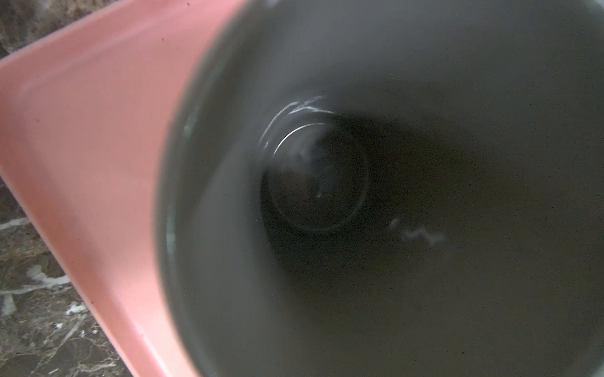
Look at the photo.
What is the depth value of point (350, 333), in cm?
7.8 centimetres
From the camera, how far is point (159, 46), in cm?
12.5 centimetres
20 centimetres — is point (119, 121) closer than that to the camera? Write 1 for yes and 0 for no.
1
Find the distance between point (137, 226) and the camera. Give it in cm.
13.8 centimetres
